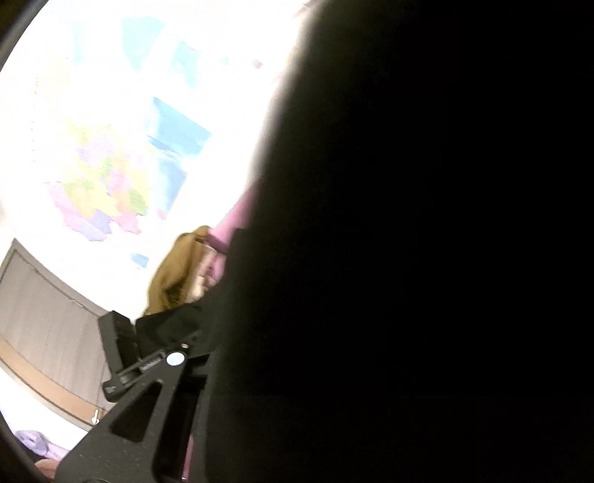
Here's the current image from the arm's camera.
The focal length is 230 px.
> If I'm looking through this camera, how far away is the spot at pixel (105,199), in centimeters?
Depth: 77.6 centimeters.
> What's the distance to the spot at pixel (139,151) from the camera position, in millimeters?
Its depth is about 724 millimeters.
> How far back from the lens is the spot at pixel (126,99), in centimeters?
61.3 centimeters, roughly.
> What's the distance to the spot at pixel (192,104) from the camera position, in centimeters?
The camera is 68.7 centimeters from the spot at pixel (192,104).
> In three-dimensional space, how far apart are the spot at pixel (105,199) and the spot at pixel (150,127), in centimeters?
roughly 41.0 centimeters
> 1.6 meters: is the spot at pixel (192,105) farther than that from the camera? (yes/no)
no
